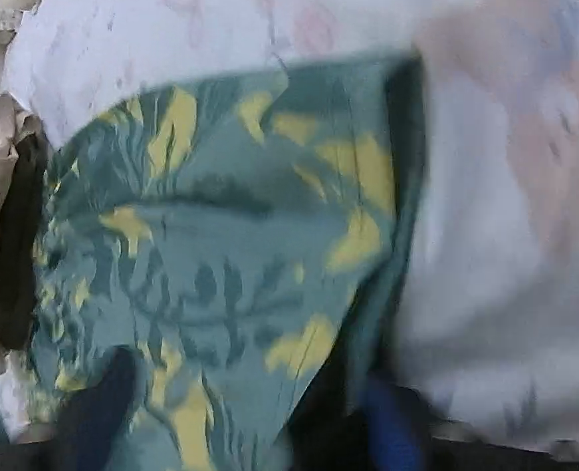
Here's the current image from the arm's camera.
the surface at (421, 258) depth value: 0.103 meters.
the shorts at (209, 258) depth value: 0.161 meters.
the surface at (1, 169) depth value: 0.331 meters.
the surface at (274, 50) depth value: 0.144 meters.
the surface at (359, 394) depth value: 0.111 meters.
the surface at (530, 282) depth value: 0.084 meters.
